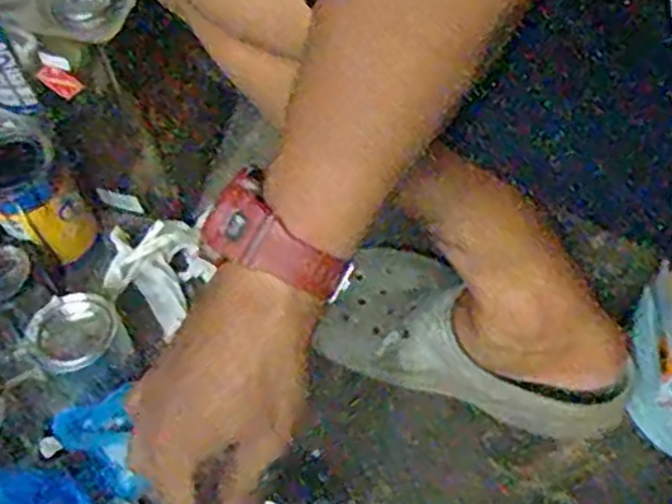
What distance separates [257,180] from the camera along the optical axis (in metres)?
0.391

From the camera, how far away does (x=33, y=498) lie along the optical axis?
0.606m

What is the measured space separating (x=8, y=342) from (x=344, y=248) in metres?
0.398

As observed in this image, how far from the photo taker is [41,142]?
700 millimetres

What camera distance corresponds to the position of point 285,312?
1.269ft

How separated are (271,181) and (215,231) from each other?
0.116 ft

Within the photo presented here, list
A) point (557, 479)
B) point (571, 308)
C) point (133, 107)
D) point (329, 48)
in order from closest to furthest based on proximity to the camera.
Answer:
point (329, 48) < point (571, 308) < point (557, 479) < point (133, 107)

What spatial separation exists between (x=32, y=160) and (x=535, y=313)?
0.429m

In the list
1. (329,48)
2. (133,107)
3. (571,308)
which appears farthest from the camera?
(133,107)

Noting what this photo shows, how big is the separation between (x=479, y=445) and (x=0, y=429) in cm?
38.0

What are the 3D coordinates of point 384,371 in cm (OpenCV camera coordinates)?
(4.0, 9.9, 67.0)

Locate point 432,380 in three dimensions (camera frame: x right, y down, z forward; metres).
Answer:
(0.080, 0.106, 0.668)

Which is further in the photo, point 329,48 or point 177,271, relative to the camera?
point 177,271

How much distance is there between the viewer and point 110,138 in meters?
0.718

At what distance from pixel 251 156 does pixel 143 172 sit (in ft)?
0.362

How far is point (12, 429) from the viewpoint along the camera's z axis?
2.119 feet

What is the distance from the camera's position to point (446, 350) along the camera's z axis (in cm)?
65.0

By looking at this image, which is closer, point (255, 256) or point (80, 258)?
point (255, 256)

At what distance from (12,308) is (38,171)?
0.379ft

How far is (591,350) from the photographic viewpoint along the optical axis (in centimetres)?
60.3

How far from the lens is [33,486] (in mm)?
614

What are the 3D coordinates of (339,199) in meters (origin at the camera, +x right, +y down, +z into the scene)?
(0.002, -0.025, 0.379)
